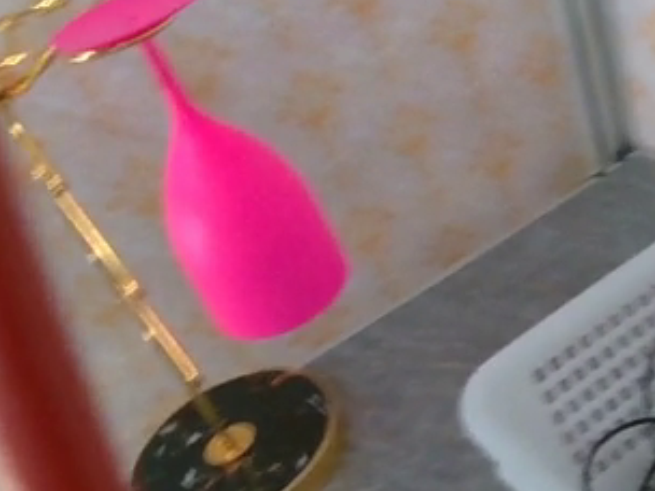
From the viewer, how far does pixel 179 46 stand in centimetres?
63.3

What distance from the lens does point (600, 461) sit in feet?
1.418

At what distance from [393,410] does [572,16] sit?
39.2 centimetres

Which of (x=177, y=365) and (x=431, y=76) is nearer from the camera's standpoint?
(x=177, y=365)

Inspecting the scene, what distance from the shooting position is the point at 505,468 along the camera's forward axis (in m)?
0.358

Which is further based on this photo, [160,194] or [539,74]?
[539,74]

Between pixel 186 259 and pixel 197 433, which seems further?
pixel 197 433

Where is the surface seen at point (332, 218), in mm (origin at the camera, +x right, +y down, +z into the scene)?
(6, -22, 724)

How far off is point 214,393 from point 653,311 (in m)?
0.341

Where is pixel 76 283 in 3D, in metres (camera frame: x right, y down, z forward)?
(-0.184, 0.030, 0.661)

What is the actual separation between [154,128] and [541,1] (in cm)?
34.6

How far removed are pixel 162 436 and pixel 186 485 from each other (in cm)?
6.6

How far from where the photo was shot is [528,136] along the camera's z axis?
30.38 inches

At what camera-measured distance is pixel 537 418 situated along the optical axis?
41.6 centimetres

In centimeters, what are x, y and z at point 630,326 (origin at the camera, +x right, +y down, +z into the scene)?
(16.2, 4.3, 43.2)

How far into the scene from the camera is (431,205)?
0.756 metres

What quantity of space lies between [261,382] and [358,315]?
159mm

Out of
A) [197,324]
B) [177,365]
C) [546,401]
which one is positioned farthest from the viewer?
[197,324]

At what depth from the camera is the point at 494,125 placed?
2.473 ft

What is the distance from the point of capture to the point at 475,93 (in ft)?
2.413

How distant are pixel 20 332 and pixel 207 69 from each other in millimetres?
617

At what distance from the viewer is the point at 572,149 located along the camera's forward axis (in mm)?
795

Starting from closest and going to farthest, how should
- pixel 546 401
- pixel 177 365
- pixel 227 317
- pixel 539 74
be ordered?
pixel 546 401
pixel 227 317
pixel 177 365
pixel 539 74
